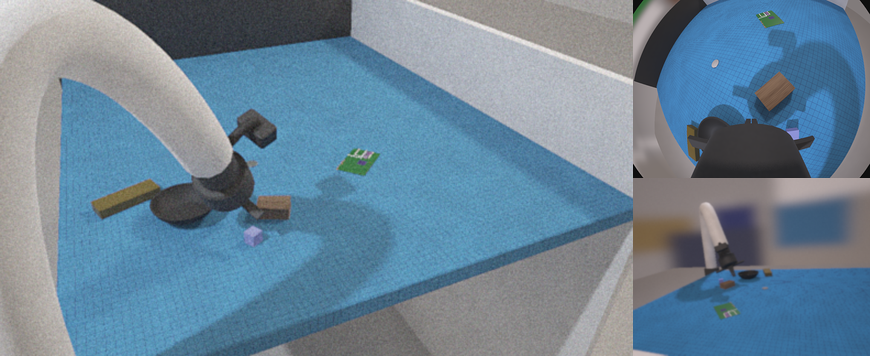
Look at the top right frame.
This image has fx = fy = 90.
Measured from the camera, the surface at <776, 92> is twelve centimetres away.
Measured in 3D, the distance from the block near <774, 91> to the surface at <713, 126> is thirteen centimetres.
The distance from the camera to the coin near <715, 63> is nineteen centimetres.
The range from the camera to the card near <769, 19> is eighteen centimetres.
